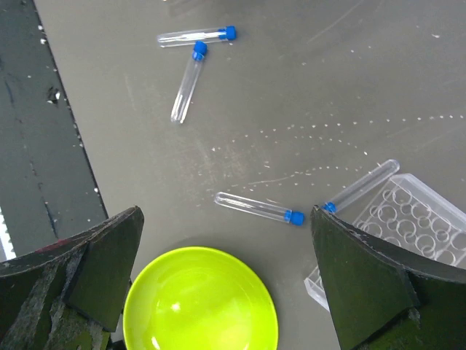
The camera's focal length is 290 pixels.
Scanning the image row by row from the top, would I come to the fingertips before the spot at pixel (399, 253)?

Yes.

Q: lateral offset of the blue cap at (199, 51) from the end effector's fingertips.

Left 3.0 centimetres.

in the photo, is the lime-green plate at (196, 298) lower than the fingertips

Yes.

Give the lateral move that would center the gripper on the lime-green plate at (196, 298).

Left 3.2 centimetres.

